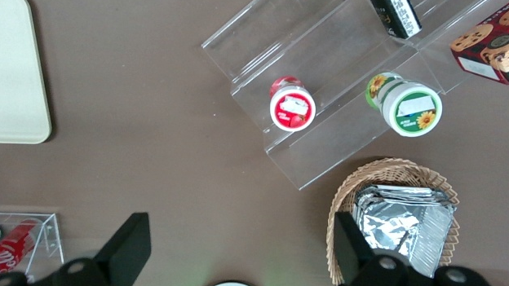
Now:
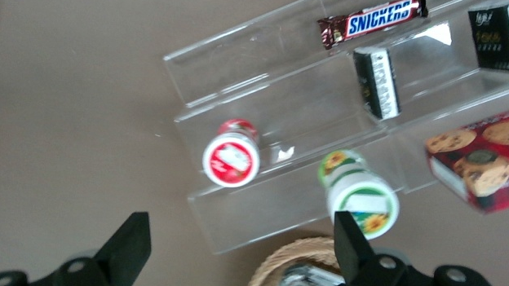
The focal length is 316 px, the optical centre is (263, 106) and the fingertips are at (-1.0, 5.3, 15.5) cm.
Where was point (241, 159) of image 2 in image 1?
[300, 105]
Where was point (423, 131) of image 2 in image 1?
[446, 37]
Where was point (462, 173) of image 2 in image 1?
[489, 57]
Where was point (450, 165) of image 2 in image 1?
[477, 55]
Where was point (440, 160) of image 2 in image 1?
[467, 56]
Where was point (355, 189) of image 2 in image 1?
[403, 96]
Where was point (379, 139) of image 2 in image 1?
[409, 58]
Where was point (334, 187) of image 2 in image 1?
[384, 102]
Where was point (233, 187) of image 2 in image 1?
[300, 130]
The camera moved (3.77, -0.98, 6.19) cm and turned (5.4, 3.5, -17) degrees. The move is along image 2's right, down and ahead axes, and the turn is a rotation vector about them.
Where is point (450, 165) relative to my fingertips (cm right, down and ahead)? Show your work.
Same point in image 1: (477, 55)
Lens distortion: small
With the camera's turn undone = (477, 55) rotated by (-5.4, -3.5, 17) degrees = (451, 145)
Shift in y = 145 − 165 = -20 px
Pixels from centre = 145 − 106 = 39 px
Depth = (focal length × move down − pixels from centre × move ahead) / shift = (316 × (-0.98) − 39 × 6.19) / (-20) = (-309.68 − 241.41) / (-20) = -551.09 / (-20) = 27.6 cm
Right of the camera ≈ 16.6 cm
Down from the camera ≈ 5.2 cm
From the fingertips = (right, down, depth) − fingertips = (16.6, 5.2, 27.6) − (-1.0, 5.3, 15.5) = (17.6, -0.1, 12.1) cm
Between the fingers? no
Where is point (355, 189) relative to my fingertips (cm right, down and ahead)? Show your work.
Same point in image 1: (403, 96)
Lens distortion: small
With the camera's turn undone = (403, 96) rotated by (-5.4, -3.5, 17) degrees = (374, 163)
Shift in y = 163 − 189 = -26 px
Pixels from centre = 163 − 106 = 57 px
Depth = (focal length × move down − pixels from centre × move ahead) / shift = (316 × (-0.98) − 57 × 6.19) / (-26) = (-309.68 − 352.83) / (-26) = -662.51 / (-26) = 25.5 cm
Right of the camera = (x − centre x) × depth / focal length = (355 − 263) × 25.5 / 316 = 7.4 cm
Down from the camera = (y − centre y) × depth / focal length = (189 − 106) × 25.5 / 316 = 6.7 cm
From the fingertips = (right, down, depth) − fingertips = (7.4, 6.7, 25.5) − (-1.0, 5.3, 15.5) = (8.4, 1.4, 10.0) cm
Between the fingers? no
